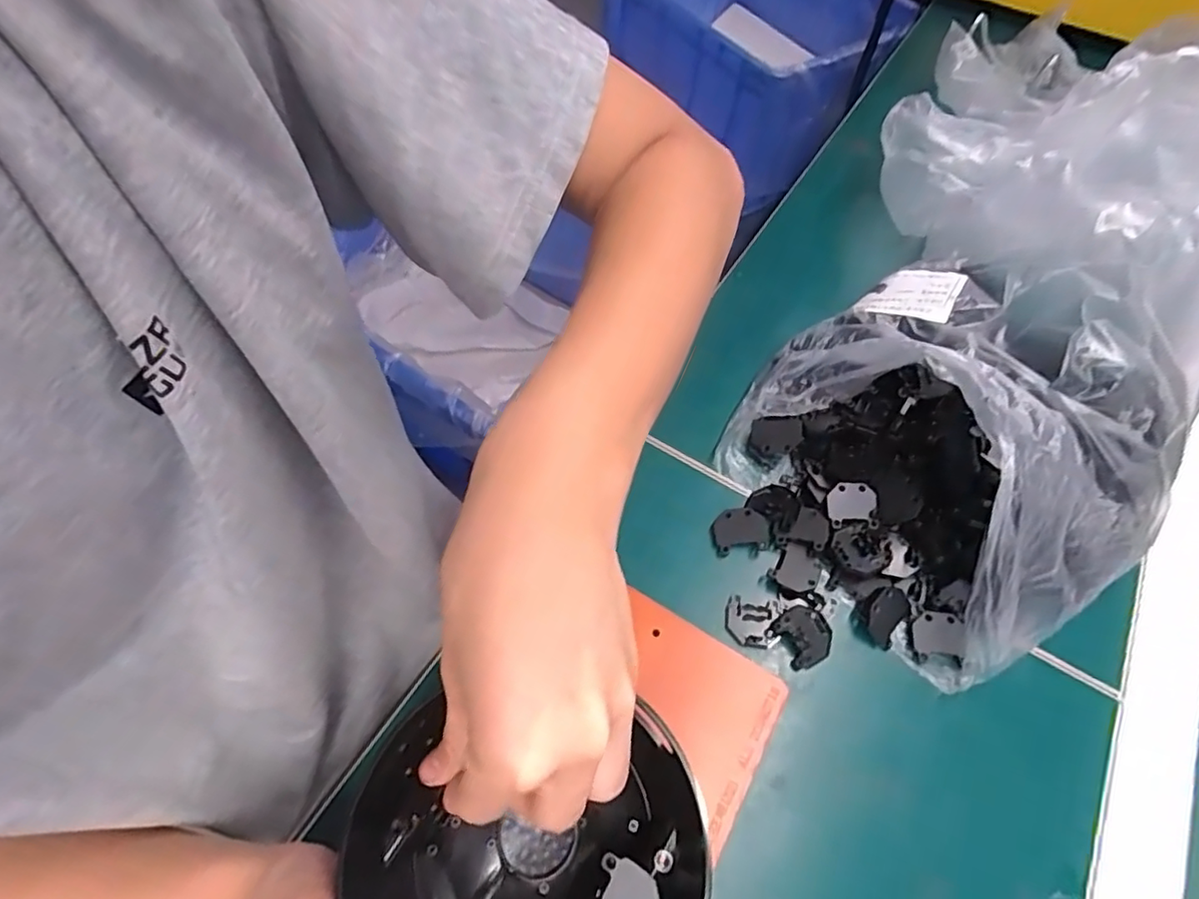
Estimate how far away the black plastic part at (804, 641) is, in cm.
35.3
